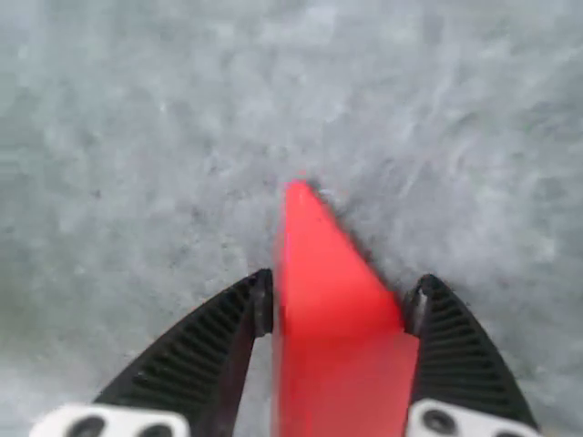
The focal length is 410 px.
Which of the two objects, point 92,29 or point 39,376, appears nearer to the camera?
point 92,29

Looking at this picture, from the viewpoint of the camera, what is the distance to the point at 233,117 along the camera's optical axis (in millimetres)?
106

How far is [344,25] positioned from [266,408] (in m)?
0.129

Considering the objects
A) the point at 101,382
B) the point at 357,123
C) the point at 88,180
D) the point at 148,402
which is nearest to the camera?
the point at 148,402

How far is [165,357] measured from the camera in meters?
0.089

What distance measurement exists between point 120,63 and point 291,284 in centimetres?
7.2

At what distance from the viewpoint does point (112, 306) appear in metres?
0.140

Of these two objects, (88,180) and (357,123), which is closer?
(357,123)

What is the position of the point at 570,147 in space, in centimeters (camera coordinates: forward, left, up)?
(9.6, -6.3, 1.7)

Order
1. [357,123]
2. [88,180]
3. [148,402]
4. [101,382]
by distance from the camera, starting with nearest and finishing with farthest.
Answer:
1. [148,402]
2. [357,123]
3. [88,180]
4. [101,382]

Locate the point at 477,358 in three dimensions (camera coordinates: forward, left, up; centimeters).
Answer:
(8.9, -3.8, -3.0)

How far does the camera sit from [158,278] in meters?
0.131

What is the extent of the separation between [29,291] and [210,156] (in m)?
0.089

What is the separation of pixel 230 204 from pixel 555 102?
84 millimetres

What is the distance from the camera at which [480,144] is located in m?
0.099

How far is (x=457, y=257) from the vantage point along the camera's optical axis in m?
0.113

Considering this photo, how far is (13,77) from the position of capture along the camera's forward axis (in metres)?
0.111

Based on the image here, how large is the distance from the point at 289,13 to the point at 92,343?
13.0cm

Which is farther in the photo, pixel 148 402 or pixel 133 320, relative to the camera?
pixel 133 320

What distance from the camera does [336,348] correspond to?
11.4cm

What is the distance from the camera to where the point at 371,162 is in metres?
0.105

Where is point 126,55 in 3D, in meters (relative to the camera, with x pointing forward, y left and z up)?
(0.104, 0.044, 0.041)

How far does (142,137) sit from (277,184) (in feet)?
0.128
